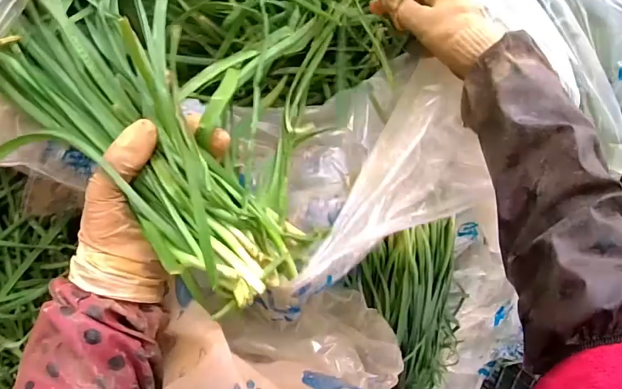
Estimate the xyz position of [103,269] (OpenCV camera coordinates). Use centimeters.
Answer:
(-13.2, 5.1, 25.7)

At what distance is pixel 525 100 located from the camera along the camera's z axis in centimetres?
29.5

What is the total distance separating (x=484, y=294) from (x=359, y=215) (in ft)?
1.56

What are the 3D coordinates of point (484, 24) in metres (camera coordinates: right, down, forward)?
(0.154, -0.131, 0.325)

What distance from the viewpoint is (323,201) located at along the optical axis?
380 millimetres

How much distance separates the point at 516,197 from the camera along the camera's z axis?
1.007 ft

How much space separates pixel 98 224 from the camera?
0.25 metres

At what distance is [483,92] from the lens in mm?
320

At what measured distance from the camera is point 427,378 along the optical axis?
63.2 centimetres

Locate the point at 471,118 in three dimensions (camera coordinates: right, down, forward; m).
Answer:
(0.138, -0.058, 0.344)

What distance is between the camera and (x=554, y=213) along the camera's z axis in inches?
11.14

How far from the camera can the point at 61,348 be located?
238mm

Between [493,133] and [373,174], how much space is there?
104 millimetres

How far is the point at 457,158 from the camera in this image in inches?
16.05
